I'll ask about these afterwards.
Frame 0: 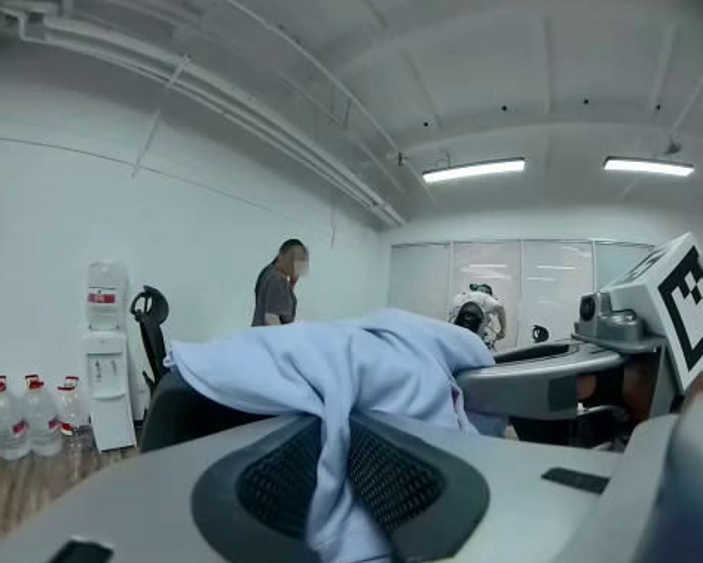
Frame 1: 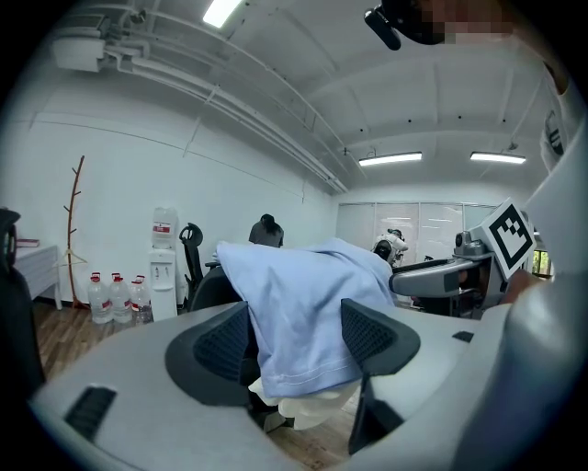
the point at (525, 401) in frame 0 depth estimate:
0.3 ft
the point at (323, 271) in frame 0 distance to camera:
9.4 ft
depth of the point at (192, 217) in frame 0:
5.1 ft
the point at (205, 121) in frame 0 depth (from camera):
5.2 ft
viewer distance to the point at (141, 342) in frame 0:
3.9 ft
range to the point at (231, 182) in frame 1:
6.1 ft
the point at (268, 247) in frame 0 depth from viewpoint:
7.2 ft
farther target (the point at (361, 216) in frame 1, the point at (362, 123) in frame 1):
the point at (361, 216) in frame 1
